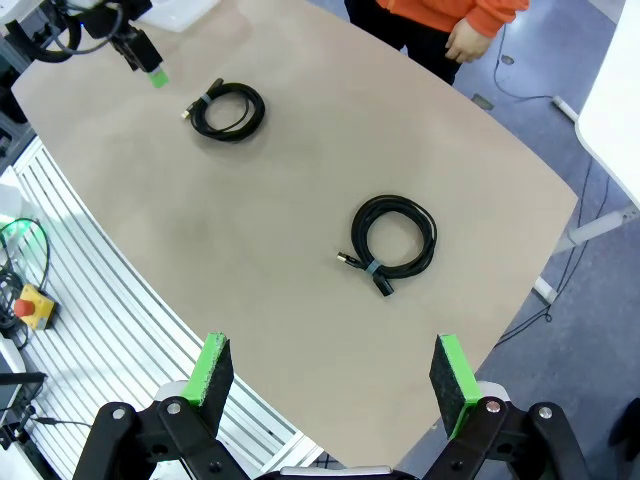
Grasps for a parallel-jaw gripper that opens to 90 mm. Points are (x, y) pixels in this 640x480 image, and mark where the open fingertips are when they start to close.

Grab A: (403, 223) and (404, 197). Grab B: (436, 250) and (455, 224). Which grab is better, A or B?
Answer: A

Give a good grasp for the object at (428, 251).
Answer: [[349, 213], [376, 232]]

